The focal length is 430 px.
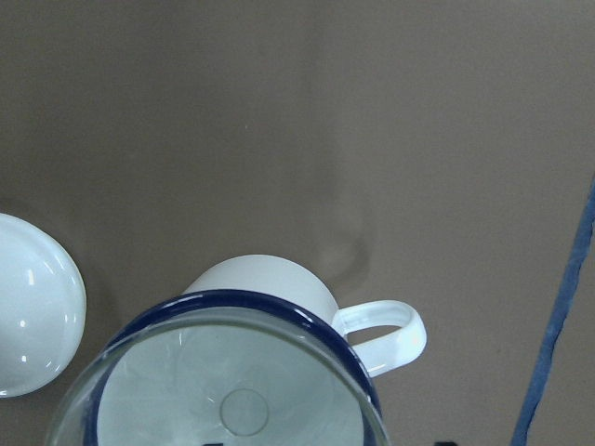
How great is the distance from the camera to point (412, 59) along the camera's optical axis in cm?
23.2

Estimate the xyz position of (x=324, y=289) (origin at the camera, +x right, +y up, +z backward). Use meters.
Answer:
(0.016, -0.037, -0.245)

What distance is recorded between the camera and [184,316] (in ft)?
0.466

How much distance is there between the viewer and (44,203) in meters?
0.249

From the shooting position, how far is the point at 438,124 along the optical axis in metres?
0.236

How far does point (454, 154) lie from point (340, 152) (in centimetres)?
6.2

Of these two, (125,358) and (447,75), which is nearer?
(125,358)

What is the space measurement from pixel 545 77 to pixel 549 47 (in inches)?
0.61

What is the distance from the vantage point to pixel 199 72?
23.7 centimetres

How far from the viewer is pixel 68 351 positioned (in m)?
0.249

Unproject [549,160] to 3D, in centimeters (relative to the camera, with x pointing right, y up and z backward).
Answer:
(13.9, 3.6, -23.7)

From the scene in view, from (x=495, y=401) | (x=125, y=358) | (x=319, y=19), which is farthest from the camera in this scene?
(x=495, y=401)

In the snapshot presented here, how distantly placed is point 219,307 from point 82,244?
0.147m

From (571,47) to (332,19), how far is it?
0.422ft

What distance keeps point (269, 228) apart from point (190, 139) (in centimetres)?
6.6

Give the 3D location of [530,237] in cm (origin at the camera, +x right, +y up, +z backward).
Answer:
(13.1, -0.7, -24.3)

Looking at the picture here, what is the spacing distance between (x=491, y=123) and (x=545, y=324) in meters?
0.120

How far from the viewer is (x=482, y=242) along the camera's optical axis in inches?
9.61

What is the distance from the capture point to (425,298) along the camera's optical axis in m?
0.249

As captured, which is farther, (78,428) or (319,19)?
(319,19)

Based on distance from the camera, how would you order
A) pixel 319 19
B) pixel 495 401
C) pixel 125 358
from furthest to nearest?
1. pixel 495 401
2. pixel 319 19
3. pixel 125 358

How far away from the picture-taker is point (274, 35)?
0.765ft

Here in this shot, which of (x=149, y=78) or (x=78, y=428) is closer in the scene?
(x=78, y=428)
